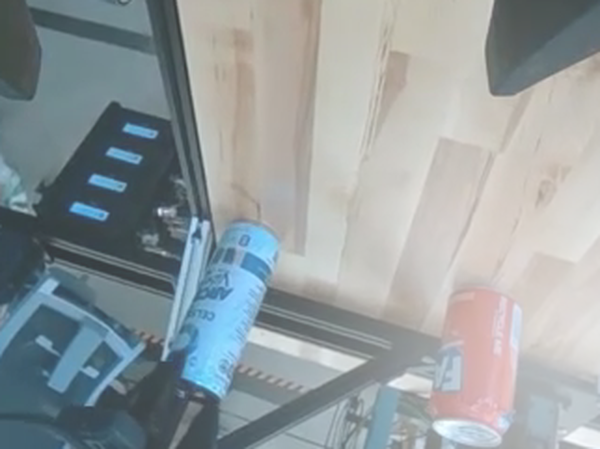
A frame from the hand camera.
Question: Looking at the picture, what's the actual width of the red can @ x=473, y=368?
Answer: ~6.7 cm

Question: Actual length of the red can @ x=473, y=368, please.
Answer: ~13.1 cm

